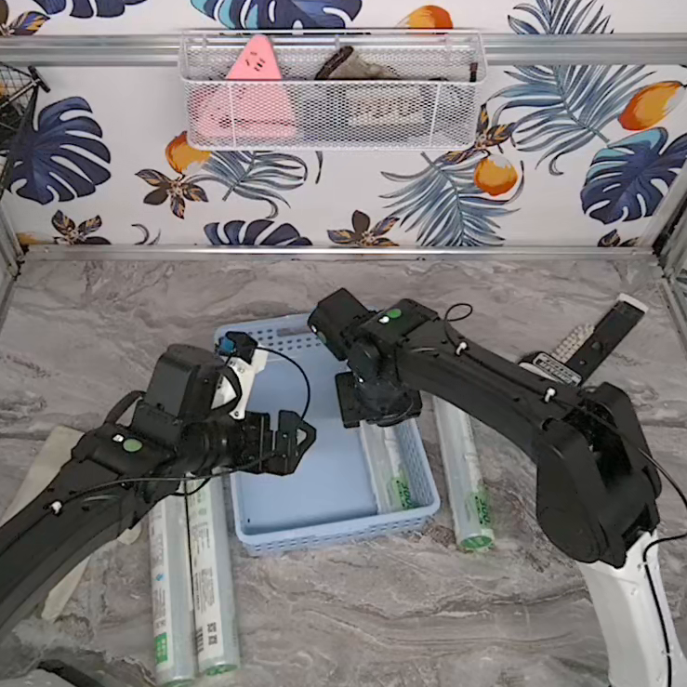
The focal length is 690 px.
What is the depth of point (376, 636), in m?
0.84
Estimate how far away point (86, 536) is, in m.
0.54
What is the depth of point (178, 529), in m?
0.88
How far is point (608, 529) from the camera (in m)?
0.56
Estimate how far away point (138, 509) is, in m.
0.59
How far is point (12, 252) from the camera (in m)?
1.23
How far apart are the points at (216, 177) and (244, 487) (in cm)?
52.7
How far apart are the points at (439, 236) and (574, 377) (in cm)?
36.7
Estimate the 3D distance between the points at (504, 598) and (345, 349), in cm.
38.1
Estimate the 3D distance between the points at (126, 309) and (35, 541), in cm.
70.2
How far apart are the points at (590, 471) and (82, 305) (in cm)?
87.6
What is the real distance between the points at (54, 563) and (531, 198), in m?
0.98
